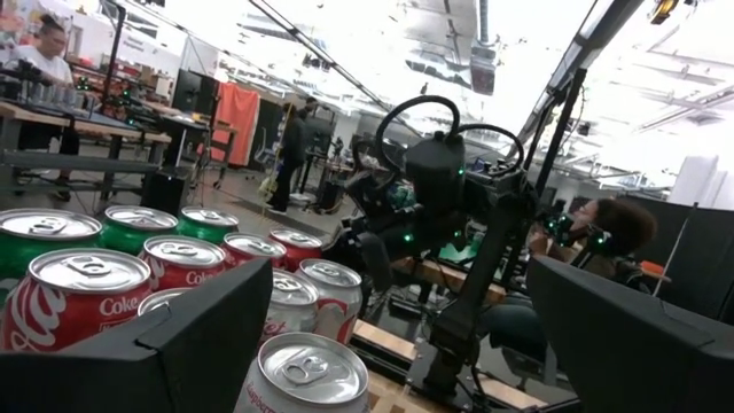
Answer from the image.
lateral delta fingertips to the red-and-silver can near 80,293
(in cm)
15.1 to the left
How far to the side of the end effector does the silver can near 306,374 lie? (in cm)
3.9 to the left
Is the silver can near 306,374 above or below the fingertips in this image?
below
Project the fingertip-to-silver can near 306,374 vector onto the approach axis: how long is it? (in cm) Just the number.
3.7
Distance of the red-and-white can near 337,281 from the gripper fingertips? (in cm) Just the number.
19.6
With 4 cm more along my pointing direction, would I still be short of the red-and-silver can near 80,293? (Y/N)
Y
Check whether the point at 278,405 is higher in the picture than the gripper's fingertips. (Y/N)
N
